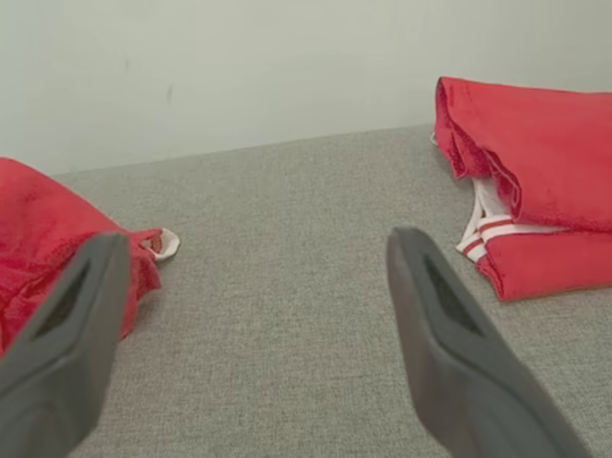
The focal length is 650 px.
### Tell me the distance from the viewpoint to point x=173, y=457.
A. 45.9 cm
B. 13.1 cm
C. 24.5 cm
C

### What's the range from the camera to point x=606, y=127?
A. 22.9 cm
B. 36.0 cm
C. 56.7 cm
B

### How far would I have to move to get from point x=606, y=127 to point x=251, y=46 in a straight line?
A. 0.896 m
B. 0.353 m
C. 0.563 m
B

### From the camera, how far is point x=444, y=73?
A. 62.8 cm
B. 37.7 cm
A

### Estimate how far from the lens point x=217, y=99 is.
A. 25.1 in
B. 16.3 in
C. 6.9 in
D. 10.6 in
A

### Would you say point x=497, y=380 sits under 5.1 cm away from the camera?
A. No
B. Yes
A

